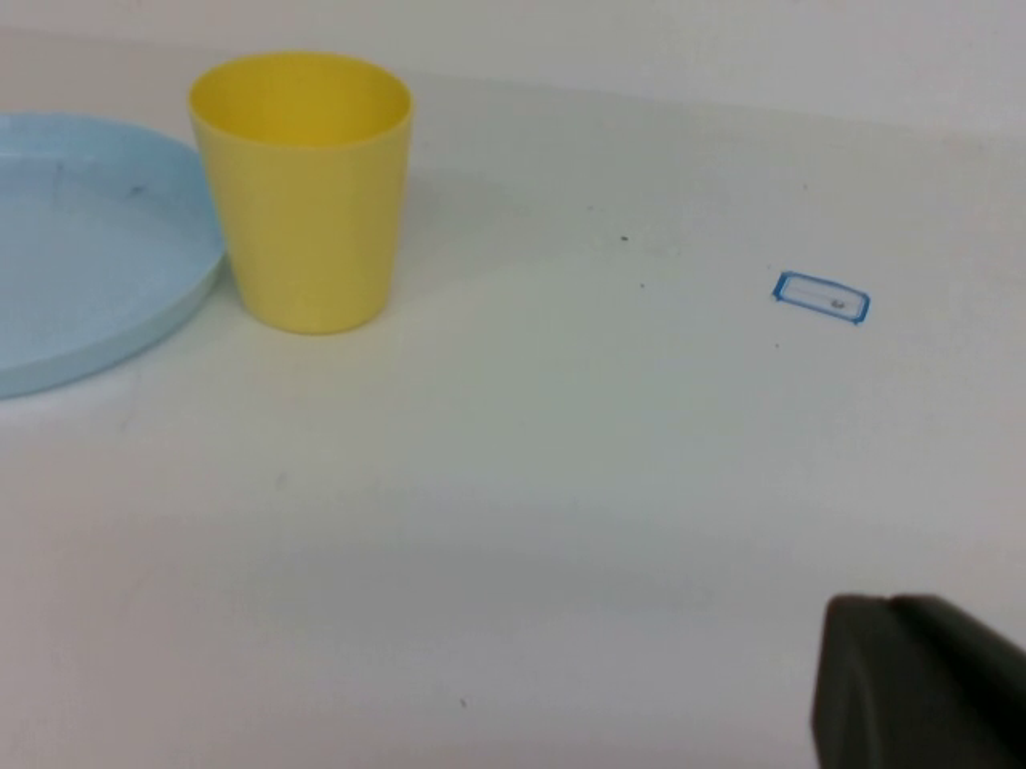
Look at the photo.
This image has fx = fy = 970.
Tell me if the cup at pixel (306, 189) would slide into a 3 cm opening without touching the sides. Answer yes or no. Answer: no
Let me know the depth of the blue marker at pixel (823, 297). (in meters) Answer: approx. 0.418 m
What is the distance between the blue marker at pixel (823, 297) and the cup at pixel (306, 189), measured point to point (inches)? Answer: approx. 8.9 in
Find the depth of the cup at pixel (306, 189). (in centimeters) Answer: approx. 32.5 cm
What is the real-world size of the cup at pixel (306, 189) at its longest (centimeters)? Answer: approx. 10.8 cm
